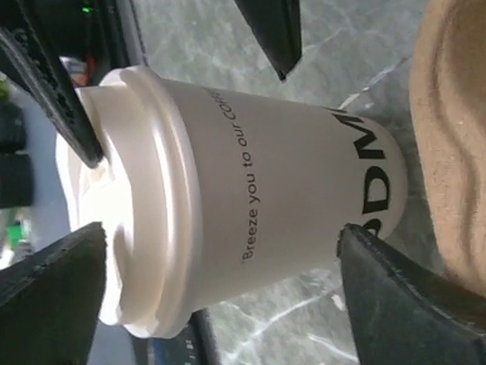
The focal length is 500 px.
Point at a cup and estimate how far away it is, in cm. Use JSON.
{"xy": [224, 194], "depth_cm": 14.4}
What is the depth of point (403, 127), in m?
0.208
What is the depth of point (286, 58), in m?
0.162
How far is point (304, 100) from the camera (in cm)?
25.8
